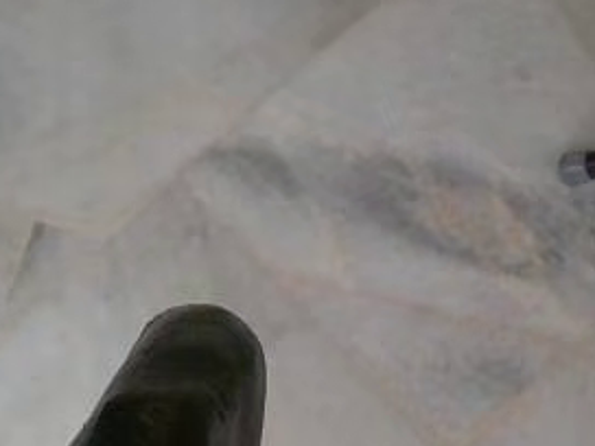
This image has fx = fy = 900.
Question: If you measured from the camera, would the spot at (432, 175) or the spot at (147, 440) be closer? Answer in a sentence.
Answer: The nearer to the camera, of the spot at (432, 175) and the spot at (147, 440), is the spot at (147, 440).

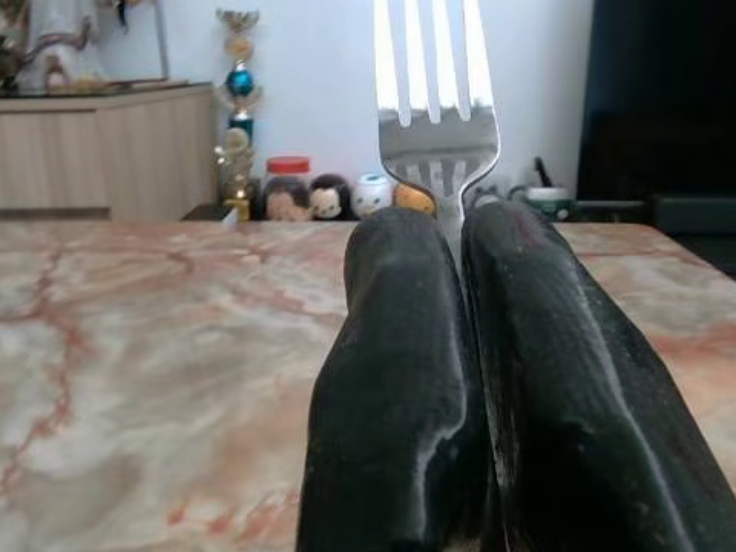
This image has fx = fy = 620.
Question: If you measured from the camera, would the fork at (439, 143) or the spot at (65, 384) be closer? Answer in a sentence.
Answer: The nearer to the camera, of the fork at (439, 143) and the spot at (65, 384), is the fork at (439, 143).

